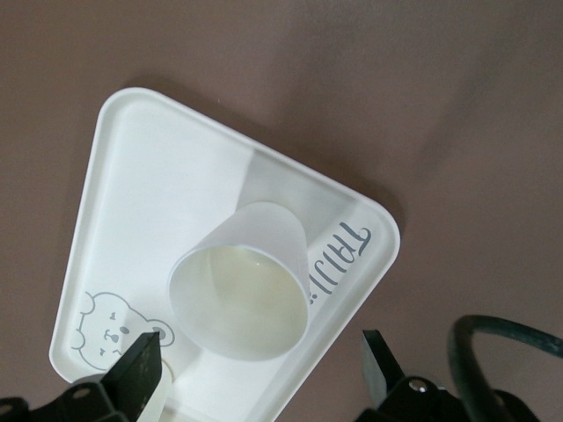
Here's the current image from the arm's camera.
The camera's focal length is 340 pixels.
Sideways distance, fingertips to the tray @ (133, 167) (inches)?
That's 3.8 in to the left.
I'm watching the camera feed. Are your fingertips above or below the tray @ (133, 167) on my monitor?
In the image, the fingertips are below the tray @ (133, 167).
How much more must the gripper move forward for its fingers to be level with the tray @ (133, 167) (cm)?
I'd say 9.1 cm.
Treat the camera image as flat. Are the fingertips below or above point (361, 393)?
In the camera image, the fingertips are above point (361, 393).
